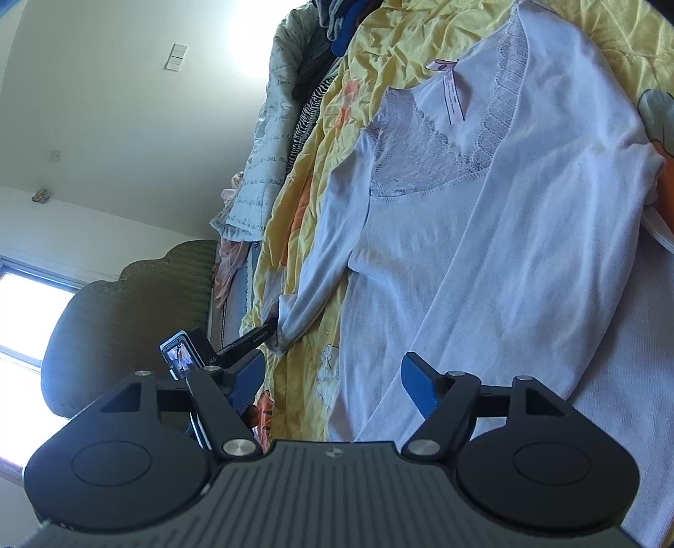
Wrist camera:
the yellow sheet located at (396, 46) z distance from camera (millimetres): 298
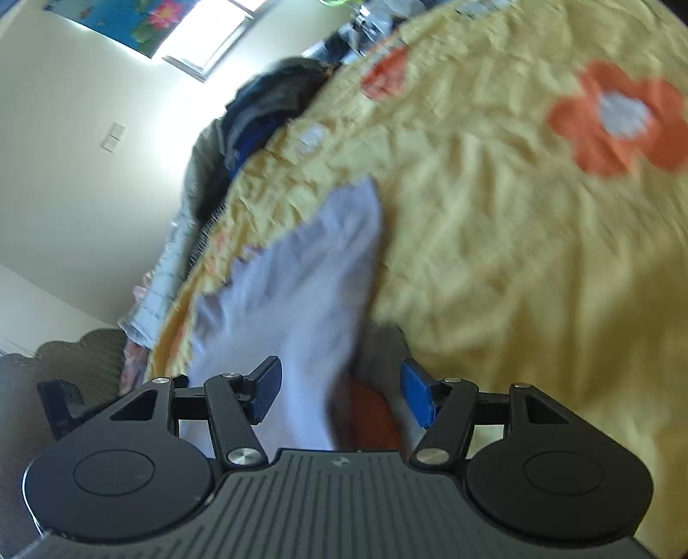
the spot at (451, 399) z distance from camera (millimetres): 80
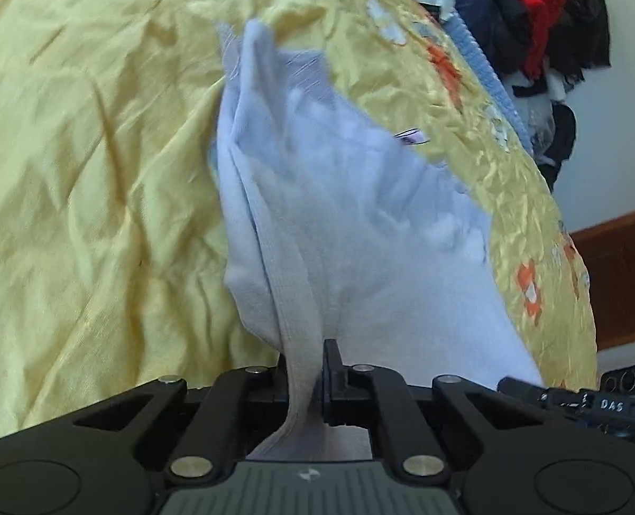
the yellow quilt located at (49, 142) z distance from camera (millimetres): 123
